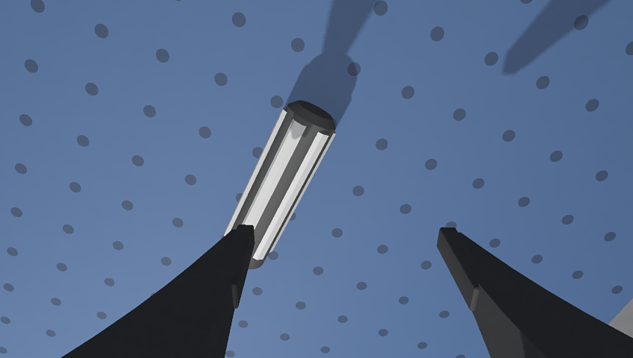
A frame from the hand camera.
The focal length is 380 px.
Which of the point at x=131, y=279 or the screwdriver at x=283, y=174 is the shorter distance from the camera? The screwdriver at x=283, y=174.
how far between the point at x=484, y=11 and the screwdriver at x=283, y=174 0.101 m.
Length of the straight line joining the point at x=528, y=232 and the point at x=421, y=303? 0.065 m.
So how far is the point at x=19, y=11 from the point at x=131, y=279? 0.131 m.
